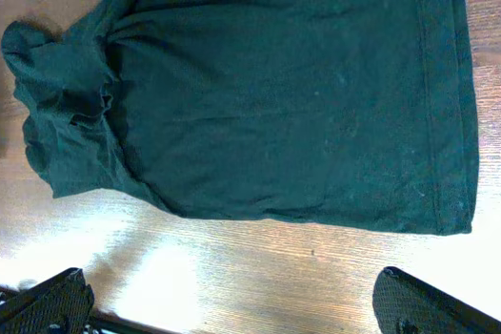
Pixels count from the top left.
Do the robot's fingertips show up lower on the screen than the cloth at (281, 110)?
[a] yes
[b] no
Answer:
[a]
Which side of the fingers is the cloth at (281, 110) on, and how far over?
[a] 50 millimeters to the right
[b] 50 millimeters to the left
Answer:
[a]
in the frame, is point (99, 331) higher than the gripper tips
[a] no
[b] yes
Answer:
[a]
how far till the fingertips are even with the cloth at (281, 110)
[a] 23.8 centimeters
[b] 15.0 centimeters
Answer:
[a]
